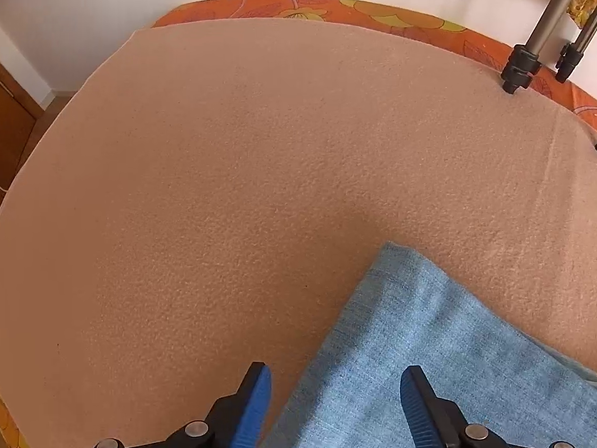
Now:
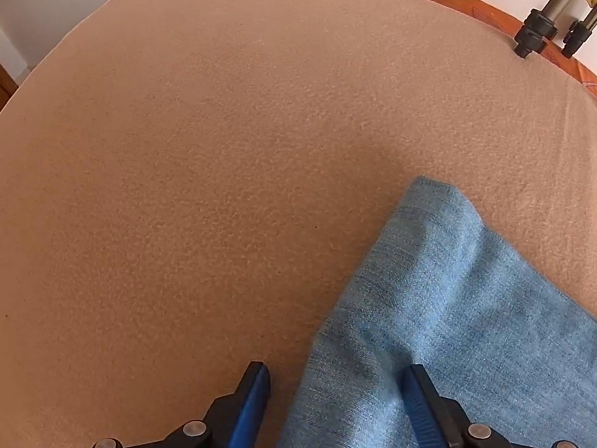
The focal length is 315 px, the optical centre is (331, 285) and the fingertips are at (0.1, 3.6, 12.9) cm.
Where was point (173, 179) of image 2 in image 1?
[194, 243]
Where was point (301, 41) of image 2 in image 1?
[298, 106]
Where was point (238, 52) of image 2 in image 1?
[244, 120]
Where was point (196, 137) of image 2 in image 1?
[210, 205]
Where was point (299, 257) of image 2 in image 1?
[293, 311]
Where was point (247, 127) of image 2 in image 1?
[252, 197]
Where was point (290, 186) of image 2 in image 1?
[286, 251]
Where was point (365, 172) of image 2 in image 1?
[347, 237]
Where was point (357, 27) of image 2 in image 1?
[348, 85]
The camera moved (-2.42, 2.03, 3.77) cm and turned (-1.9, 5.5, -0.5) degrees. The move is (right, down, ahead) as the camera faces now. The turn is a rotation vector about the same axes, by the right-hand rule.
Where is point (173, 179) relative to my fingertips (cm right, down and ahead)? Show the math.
Match in image 1: (194, 243)
Lens distortion: too large to triangulate
Depth ≈ 14.1 cm
Right of the camera ≈ -8.2 cm
Down from the camera ≈ -5.5 cm
From the fingertips = (right, down, depth) - fingertips = (-8.2, -5.5, 14.1) - (0.1, 3.6, 12.9) = (-8.3, -9.1, 1.2) cm
Between the fingers? no
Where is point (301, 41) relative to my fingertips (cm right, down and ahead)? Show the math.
Match in image 1: (298, 106)
Lens distortion: too large to triangulate
Depth ≈ 16.2 cm
Right of the camera ≈ -2.0 cm
Down from the camera ≈ -16.2 cm
From the fingertips = (right, down, depth) - fingertips = (-2.0, -16.2, 16.2) - (0.1, 3.6, 12.9) = (-2.1, -19.8, 3.3) cm
Between the fingers? no
